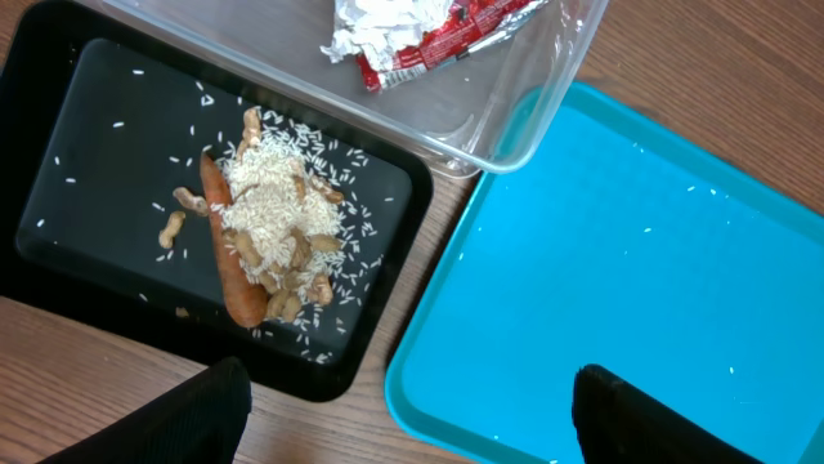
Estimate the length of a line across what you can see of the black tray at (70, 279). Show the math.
Physical size ≈ 19.6 cm
Edge pixels: (128, 335), (238, 79)
Size in the image = √((238 − 128)² + (335 − 79)²) = 279 px
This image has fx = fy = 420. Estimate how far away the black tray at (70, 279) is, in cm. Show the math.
Distance = focal length × physical size ÷ size in the image = 420 × 19.6 ÷ 279 = 29.5 cm
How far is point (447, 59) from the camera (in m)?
0.290
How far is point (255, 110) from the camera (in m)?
0.299
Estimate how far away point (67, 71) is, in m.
0.285
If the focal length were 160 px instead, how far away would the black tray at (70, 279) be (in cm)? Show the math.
Distance = focal length × physical size ÷ size in the image = 160 × 19.6 ÷ 279 = 11.2 cm
